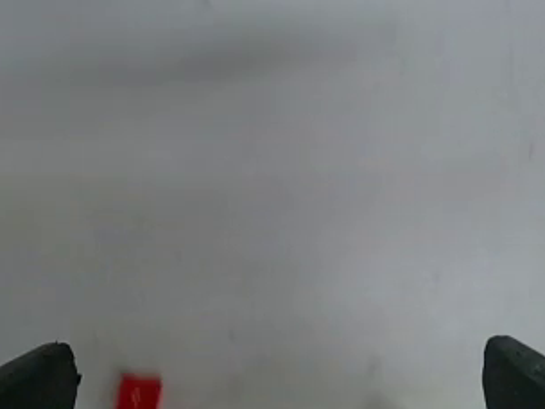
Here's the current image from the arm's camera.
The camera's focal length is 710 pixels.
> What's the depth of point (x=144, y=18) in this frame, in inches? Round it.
9 in
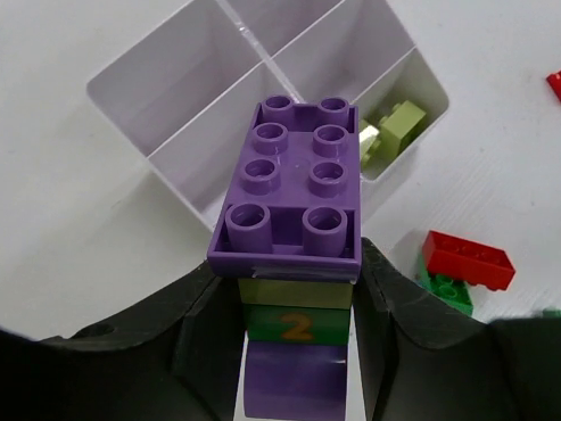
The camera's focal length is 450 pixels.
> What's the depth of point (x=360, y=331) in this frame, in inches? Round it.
4 in
